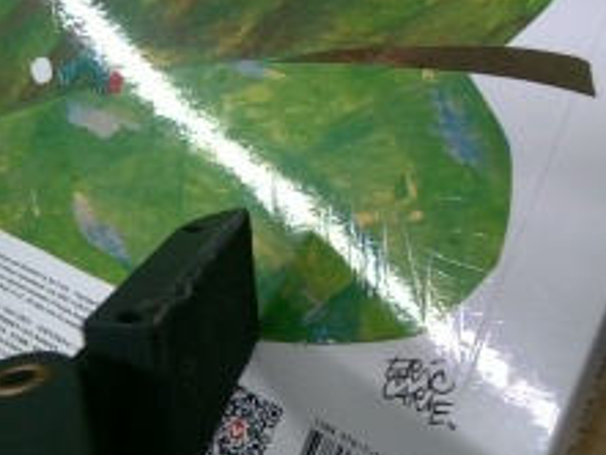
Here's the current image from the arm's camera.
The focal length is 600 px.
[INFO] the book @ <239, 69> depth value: 10.6 cm
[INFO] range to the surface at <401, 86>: 9.2 cm
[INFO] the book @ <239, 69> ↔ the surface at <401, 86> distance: 3.0 cm
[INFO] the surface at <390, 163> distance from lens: 9.0 cm
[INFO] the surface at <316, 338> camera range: 8.9 cm
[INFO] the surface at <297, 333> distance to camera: 9.1 cm
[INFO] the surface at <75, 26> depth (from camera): 12.8 cm
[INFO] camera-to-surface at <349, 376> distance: 8.6 cm
